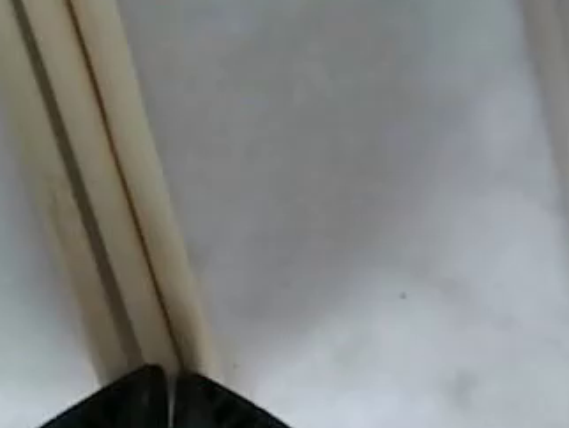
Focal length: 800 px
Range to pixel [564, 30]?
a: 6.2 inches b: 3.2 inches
a
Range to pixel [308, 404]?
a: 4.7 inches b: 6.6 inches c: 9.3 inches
b
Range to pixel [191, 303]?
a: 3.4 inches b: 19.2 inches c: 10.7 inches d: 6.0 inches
d
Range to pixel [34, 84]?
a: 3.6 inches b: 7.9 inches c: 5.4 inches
c
